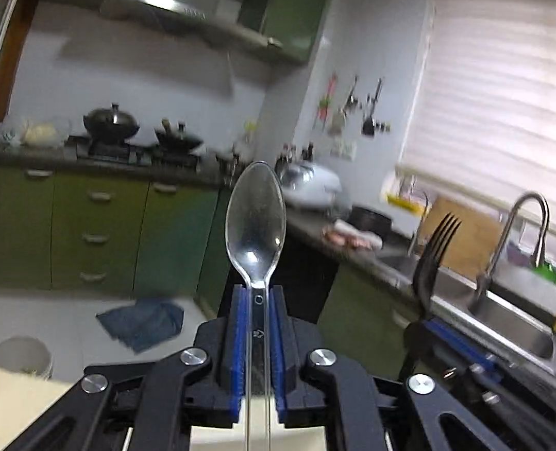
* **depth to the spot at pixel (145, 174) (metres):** 1.4
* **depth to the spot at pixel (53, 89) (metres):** 1.4
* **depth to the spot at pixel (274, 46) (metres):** 1.7
